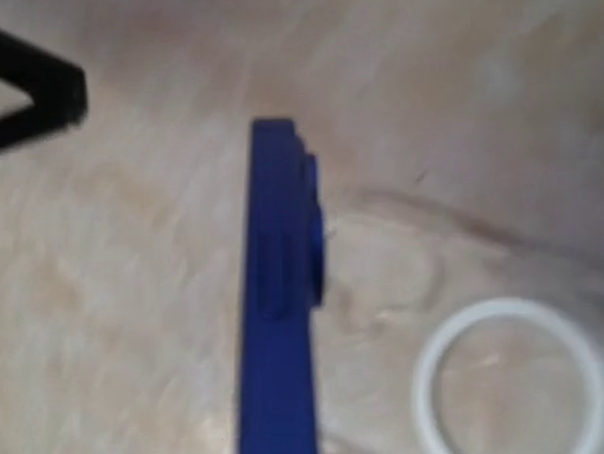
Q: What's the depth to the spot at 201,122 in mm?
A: 293 mm.
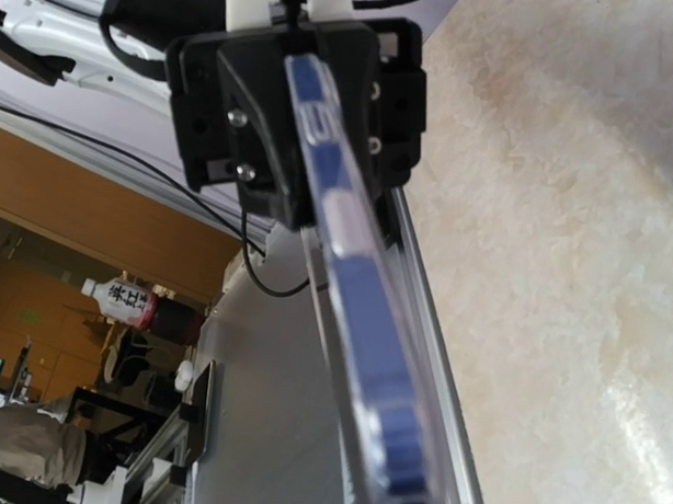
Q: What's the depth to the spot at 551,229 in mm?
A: 359 mm.
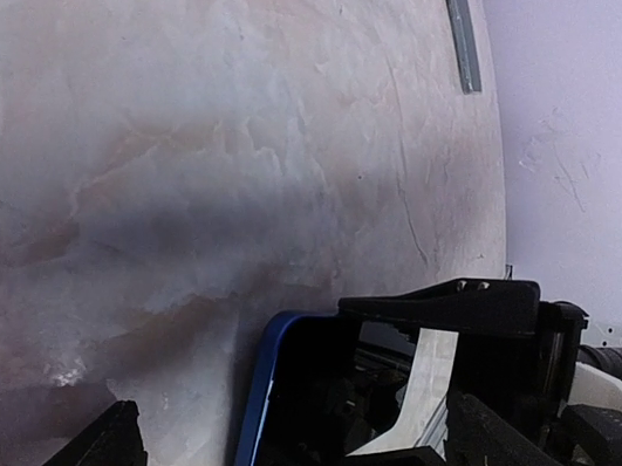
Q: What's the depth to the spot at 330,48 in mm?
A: 174 mm.
